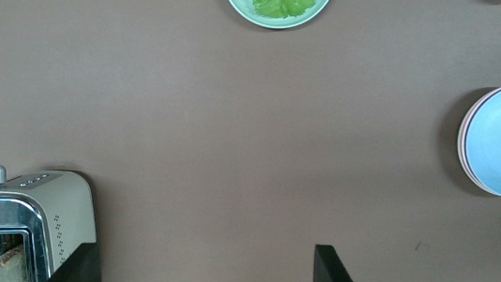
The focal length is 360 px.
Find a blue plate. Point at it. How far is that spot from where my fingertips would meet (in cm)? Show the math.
Where the fingertips would meet: at (206, 266), depth ≈ 16.4 cm
Blue plate: at (495, 135), depth ≈ 63.8 cm
Forward = object depth - fingertip depth = 63.8 - 16.4 = 47.4 cm
Right of the fingertips ≈ 48.3 cm
Down from the fingertips ≈ -5.2 cm
Total distance = √(forward² + right² + down²) = √(47.4² + 48.3² + (-5.2)²) = 67.9 cm
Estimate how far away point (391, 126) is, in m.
0.66
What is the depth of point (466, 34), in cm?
63.7
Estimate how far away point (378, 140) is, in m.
0.66
